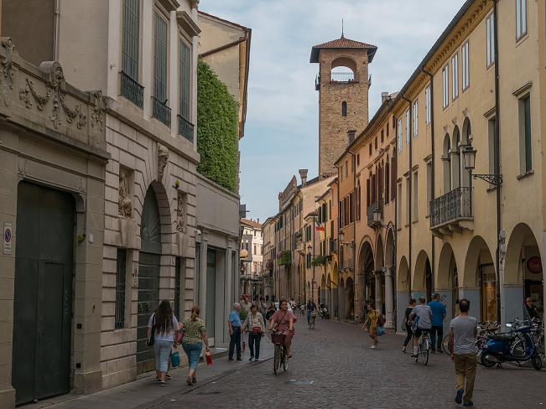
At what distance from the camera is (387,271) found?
41.5 metres

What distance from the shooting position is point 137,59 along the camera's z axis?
16348mm

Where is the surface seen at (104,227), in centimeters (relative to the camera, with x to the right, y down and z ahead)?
(-305, 42, 1448)

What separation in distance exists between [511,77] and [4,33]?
14163mm

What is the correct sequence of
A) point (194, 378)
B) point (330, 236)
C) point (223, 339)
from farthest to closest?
point (330, 236)
point (223, 339)
point (194, 378)

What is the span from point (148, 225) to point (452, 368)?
8.04 metres

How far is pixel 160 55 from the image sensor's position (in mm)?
18102

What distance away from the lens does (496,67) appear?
23923 mm

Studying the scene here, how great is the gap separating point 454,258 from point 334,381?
17.3m

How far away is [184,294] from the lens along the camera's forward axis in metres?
20.0

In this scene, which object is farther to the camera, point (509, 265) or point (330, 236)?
point (330, 236)

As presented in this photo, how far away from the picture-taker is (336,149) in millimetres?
75044

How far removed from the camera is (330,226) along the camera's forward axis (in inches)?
2543

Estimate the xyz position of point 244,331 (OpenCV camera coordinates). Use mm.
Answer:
(-839, 3735, 23568)

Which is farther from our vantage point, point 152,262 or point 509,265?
point 509,265

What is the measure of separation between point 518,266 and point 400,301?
15941mm

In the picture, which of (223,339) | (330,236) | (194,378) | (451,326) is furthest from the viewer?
(330,236)

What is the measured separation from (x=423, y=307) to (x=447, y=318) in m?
10.1

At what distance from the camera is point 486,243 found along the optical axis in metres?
26.2

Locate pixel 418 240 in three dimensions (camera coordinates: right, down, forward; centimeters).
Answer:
(630, 154, 3476)

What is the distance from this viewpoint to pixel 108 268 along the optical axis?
48.1 ft

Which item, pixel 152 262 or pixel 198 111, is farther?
pixel 198 111

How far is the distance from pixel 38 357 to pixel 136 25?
23.6 feet
